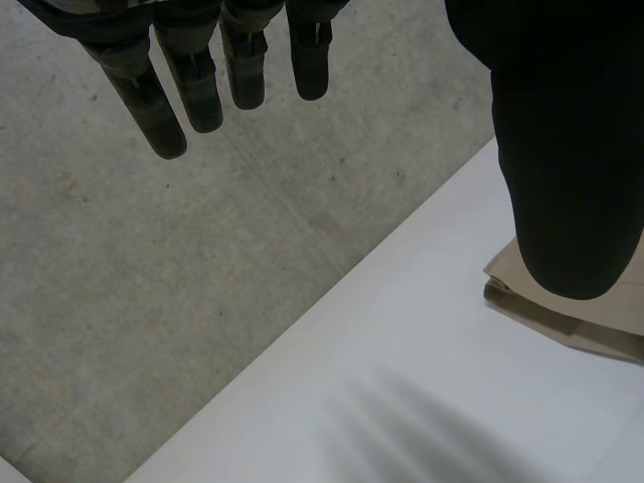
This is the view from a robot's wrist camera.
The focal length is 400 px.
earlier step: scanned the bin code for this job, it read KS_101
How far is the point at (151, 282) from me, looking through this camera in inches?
25 inches

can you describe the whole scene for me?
black robot fingers reach in from the top of the view, with a thicker black digit on the right. below them is a white surface with a folded brown item at the right side and soft shadows near the bottom. a speckled grey concrete floor fills the upper left.

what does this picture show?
a black robot hand is held over a white surface with a folded brown item on it, next to a grey concrete floor.

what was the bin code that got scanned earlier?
KS_101

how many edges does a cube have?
twelve edges

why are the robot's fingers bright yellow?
they aren't yellow, the fingers are black.

